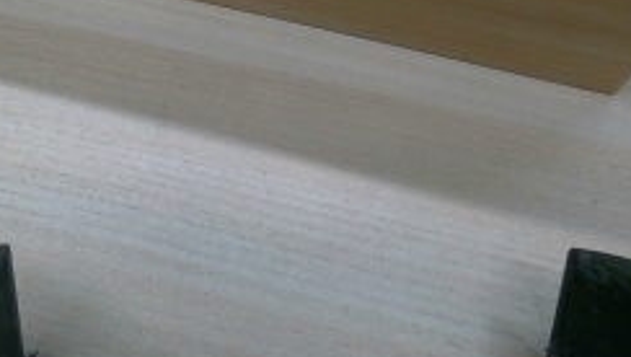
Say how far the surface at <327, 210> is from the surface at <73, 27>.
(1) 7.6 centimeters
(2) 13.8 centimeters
(1) 7.6 centimeters
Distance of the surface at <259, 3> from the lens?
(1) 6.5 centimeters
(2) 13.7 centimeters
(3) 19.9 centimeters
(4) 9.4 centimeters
(2) 13.7 centimeters
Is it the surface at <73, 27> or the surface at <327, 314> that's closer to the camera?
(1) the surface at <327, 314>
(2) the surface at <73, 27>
(1) the surface at <327, 314>
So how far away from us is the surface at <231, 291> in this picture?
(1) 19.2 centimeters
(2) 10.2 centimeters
(2) 10.2 centimeters
